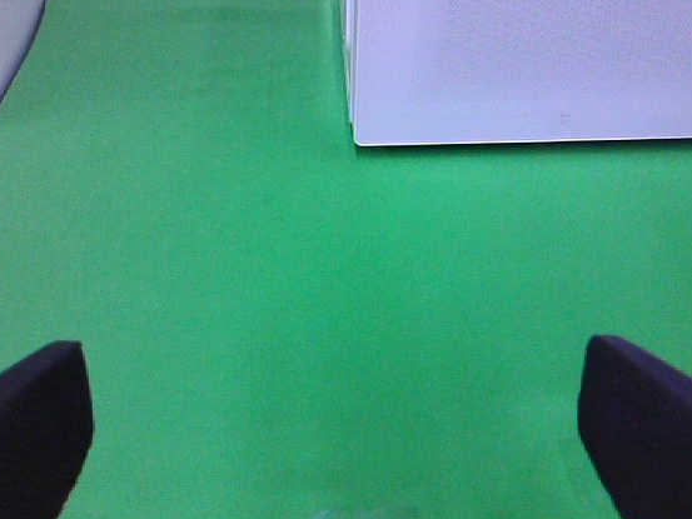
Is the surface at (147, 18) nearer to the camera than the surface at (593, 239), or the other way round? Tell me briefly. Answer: Going with the surface at (593, 239).
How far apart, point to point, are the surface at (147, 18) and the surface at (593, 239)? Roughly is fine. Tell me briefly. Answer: 21 inches or so.
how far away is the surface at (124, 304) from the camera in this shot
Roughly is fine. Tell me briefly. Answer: Somewhere near 17 inches.
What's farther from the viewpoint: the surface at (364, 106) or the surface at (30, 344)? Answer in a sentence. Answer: The surface at (364, 106) sits farther back.
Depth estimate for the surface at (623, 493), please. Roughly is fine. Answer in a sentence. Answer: The depth is 4 inches.
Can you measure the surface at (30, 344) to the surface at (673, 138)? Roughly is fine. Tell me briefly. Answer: Looks like 20 inches.
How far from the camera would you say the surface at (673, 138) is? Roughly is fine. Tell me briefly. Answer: Estimated at 21 inches.
